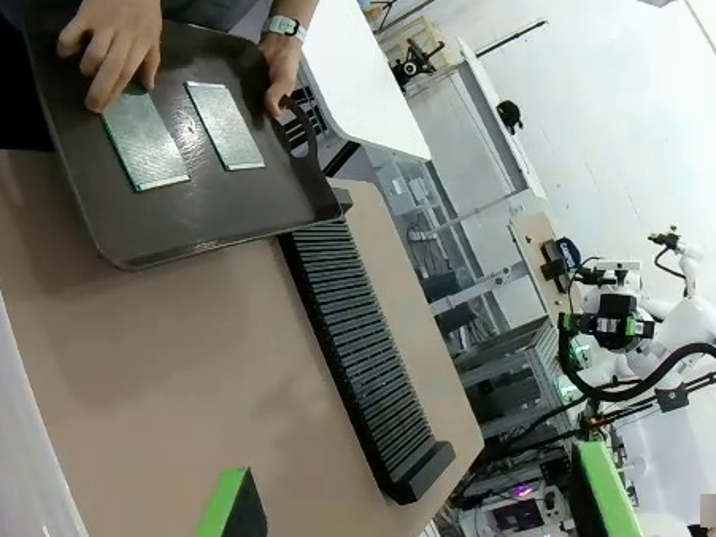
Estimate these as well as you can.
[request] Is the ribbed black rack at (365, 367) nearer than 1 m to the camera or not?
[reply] yes
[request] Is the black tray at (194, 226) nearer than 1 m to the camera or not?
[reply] yes
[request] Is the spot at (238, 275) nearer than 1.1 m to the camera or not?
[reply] yes
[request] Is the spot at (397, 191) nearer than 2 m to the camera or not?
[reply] no
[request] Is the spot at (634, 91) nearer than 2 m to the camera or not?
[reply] no
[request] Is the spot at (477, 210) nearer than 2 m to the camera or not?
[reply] no
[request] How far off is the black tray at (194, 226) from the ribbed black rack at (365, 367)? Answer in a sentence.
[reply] As the crow flies, the ribbed black rack at (365, 367) to the black tray at (194, 226) is 0.36 m.
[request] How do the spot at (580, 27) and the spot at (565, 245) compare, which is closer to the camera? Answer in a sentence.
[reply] Of the spot at (580, 27) and the spot at (565, 245), the camera is closer to the spot at (565, 245).
